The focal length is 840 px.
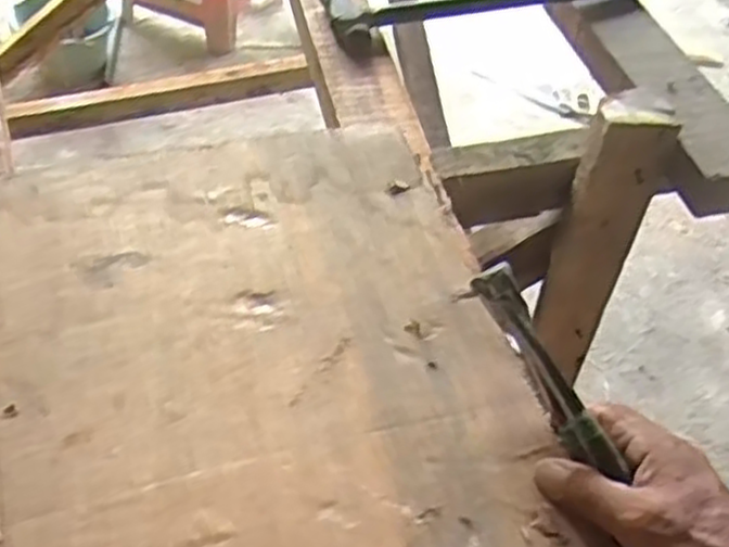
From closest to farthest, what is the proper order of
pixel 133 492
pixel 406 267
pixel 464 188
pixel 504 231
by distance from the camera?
pixel 133 492 → pixel 406 267 → pixel 464 188 → pixel 504 231

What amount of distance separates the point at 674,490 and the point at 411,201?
10.70 inches

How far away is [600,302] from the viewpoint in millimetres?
827

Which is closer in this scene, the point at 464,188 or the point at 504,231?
the point at 464,188

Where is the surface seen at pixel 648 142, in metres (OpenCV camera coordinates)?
(0.230, -0.106, 0.673)

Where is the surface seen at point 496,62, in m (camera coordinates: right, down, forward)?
(0.346, -0.553, 2.183)

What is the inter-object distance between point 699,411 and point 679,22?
1440 millimetres

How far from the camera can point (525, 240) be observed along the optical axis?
2.677 ft

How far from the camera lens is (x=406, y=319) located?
0.538 m

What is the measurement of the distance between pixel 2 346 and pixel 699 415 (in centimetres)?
148.2

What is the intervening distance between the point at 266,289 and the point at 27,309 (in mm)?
144

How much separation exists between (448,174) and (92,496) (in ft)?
1.334

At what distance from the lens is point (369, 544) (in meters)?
0.439

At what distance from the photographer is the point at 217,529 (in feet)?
1.433

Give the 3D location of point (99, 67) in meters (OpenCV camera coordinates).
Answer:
(-0.693, -0.538, 2.205)

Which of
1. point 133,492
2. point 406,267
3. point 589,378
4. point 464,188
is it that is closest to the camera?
point 133,492

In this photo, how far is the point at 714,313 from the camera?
1.835 meters

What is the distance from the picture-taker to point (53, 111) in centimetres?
184.3

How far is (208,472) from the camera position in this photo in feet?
1.493

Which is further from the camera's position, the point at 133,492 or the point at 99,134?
the point at 99,134

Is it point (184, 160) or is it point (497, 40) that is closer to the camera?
point (184, 160)

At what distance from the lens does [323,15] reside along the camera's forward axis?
0.773 m

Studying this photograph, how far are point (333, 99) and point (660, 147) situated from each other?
273 millimetres
